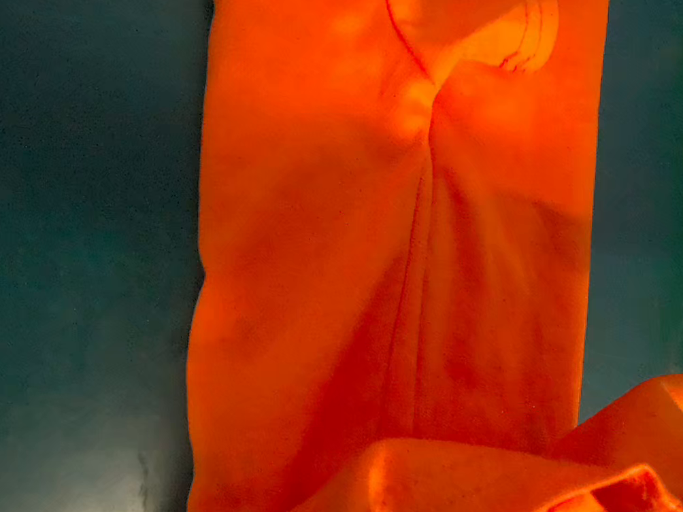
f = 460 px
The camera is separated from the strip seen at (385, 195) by 0.18 m.
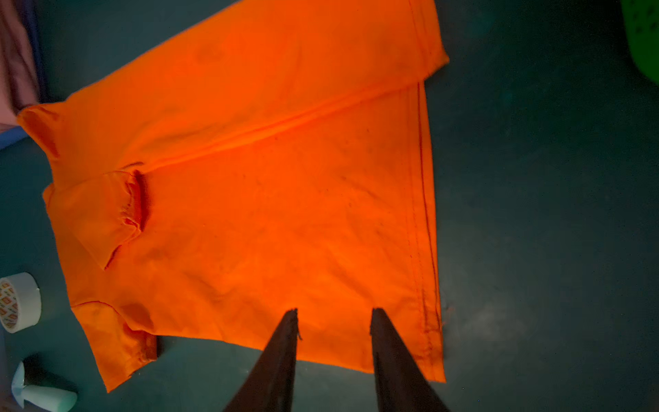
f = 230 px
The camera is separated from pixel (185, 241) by 0.27 m.
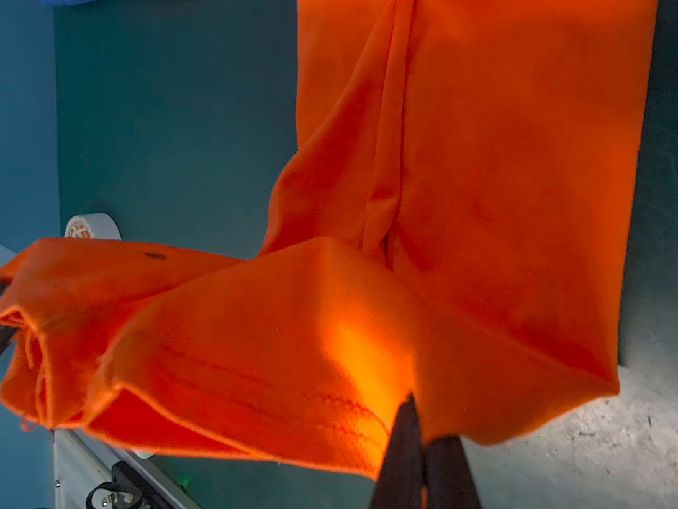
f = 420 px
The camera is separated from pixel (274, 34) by 0.30 m.
